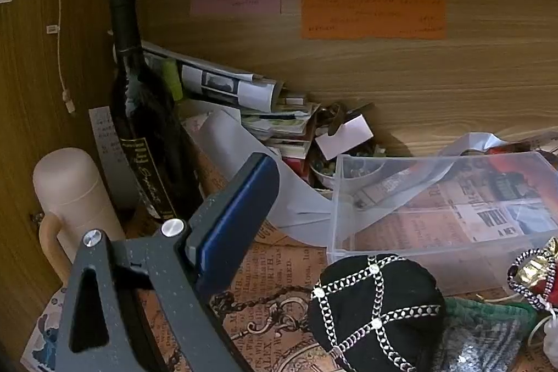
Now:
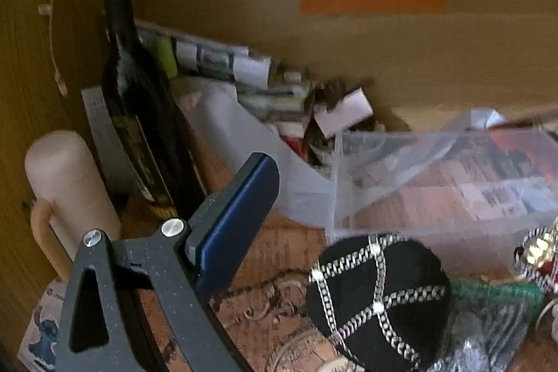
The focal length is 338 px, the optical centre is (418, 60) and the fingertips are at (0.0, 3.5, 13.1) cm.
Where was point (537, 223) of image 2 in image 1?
[532, 244]
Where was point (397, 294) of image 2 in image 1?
[394, 311]
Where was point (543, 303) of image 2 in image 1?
[535, 320]
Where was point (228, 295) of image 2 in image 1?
[232, 309]
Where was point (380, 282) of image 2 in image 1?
[379, 299]
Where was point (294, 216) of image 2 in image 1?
[295, 235]
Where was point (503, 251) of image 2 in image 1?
[499, 271]
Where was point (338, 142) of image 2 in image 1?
[339, 164]
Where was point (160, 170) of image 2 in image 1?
[166, 189]
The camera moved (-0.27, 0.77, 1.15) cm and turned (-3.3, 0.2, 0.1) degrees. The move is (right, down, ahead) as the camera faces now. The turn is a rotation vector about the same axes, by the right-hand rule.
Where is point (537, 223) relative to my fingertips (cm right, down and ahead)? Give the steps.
Match in image 1: (532, 244)
Lens distortion: too large to triangulate
Depth by eye: about 25.9 cm
Right of the camera: about 10.5 cm
Down from the camera: about 14.4 cm
Offset = (right, down, depth) - fingertips = (10.5, 14.4, 25.9) - (0.0, 3.5, 13.1) = (10.5, 10.9, 12.8) cm
If I closed now, would that point be between the fingertips? no
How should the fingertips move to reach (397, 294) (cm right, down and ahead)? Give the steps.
Match in image 1: (394, 311)
Lens distortion: too large to triangulate
Depth by eye: about 15.7 cm
Right of the camera: about -1.2 cm
Down from the camera: about 13.2 cm
Offset = (right, down, depth) - fingertips = (-1.2, 13.2, 15.7) - (0.0, 3.5, 13.1) = (-1.2, 9.7, 2.6) cm
If I closed now, would that point be between the fingertips? no
